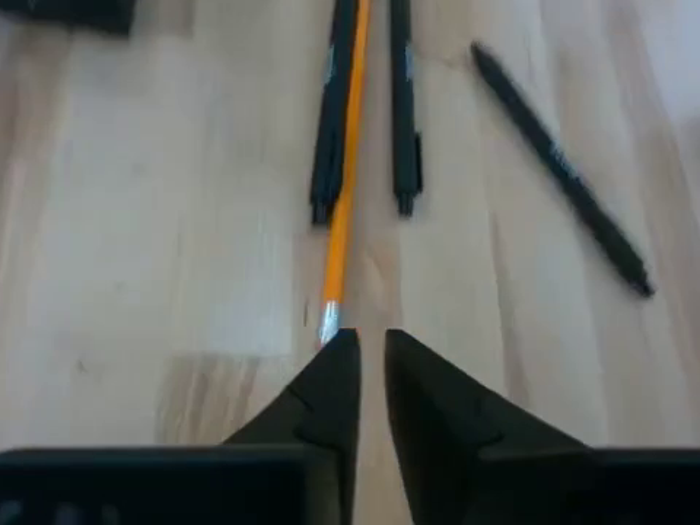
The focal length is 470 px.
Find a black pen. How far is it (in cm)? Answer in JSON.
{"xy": [623, 255], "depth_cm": 21.5}
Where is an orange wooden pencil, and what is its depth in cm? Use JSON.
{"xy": [334, 274], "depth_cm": 17.8}
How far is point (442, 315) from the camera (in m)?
0.19
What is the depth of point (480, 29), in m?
0.24
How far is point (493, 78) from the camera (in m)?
0.23
